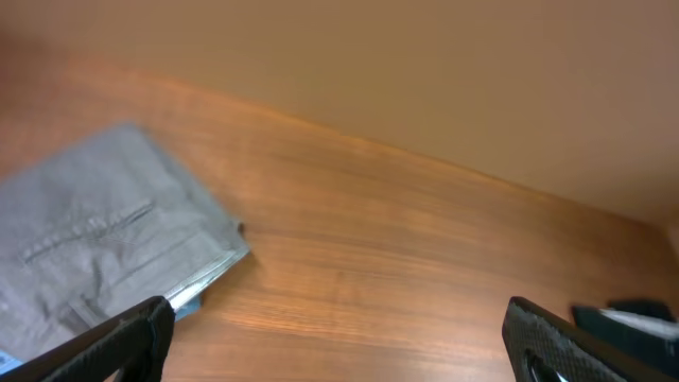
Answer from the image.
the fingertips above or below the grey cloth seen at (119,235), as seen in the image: Below
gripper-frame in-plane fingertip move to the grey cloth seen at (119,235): Left 24.1 cm; down 13.5 cm
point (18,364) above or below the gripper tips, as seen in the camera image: Below
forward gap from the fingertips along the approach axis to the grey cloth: 24.4 cm
